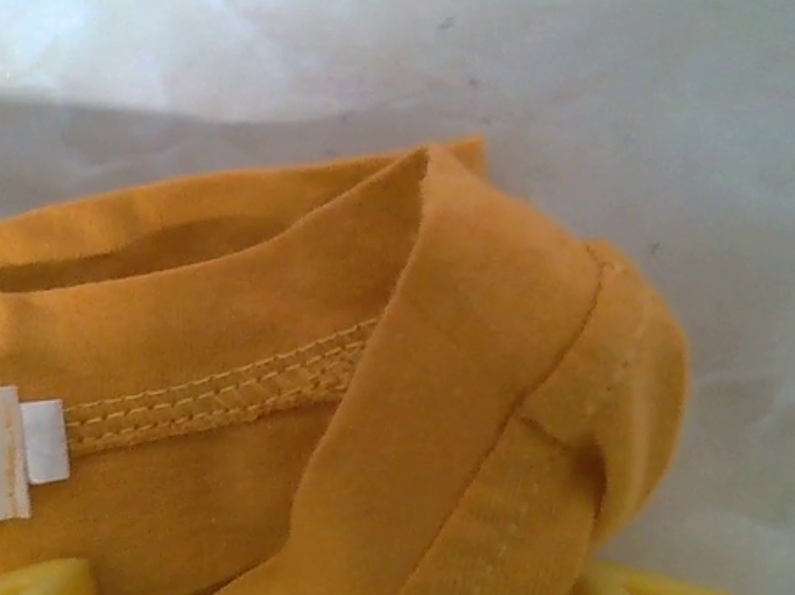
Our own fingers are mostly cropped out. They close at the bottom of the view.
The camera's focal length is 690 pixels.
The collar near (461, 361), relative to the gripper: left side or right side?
Right
